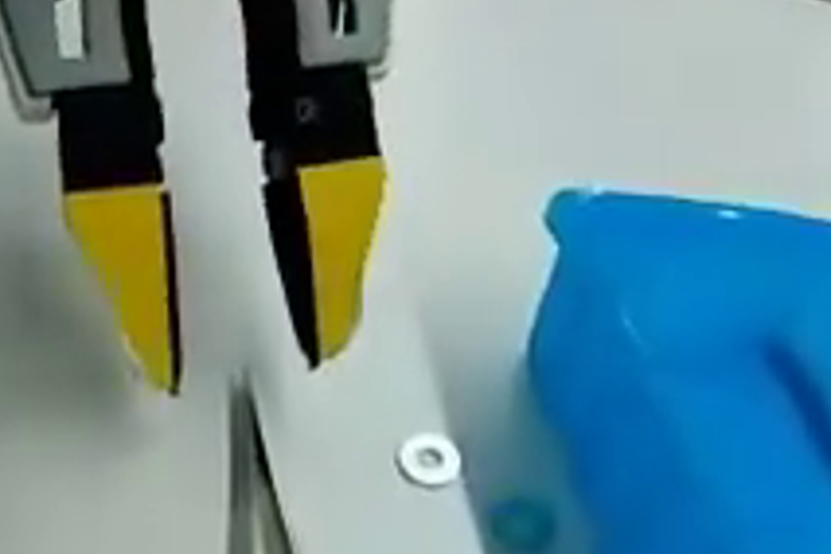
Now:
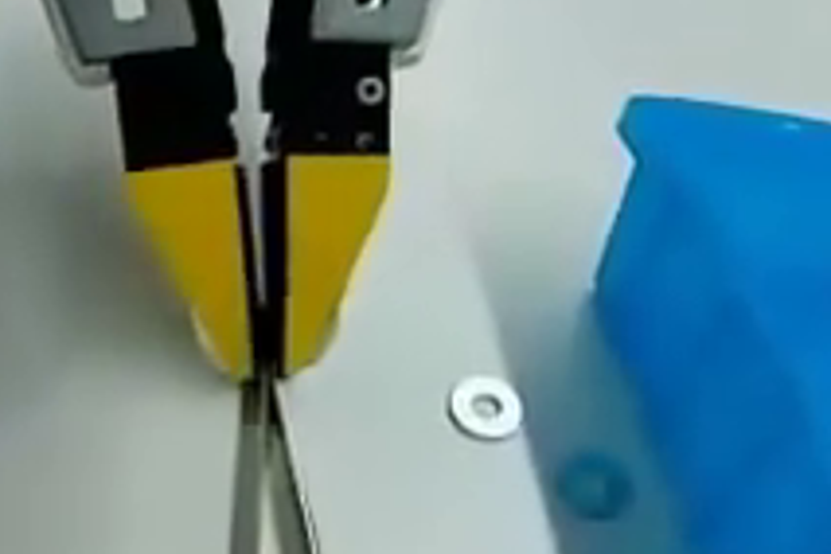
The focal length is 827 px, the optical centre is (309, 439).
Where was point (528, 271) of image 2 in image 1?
[469, 342]
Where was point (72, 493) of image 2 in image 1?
[74, 530]
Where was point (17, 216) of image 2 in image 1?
[15, 285]
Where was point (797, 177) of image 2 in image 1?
[710, 253]
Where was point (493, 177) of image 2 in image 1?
[439, 256]
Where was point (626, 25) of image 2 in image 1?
[565, 108]
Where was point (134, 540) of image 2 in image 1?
out of view
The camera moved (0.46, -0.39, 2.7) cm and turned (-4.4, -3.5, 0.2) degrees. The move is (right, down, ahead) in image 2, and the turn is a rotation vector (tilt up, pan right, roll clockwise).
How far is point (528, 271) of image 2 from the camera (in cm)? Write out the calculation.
Match in image 1: (469, 342)
Lens distortion: too large to triangulate
Depth by eye ≈ 20.1 cm
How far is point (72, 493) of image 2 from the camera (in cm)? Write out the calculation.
Match in image 1: (74, 530)
Lens distortion: too large to triangulate
Depth by eye ≈ 15.6 cm
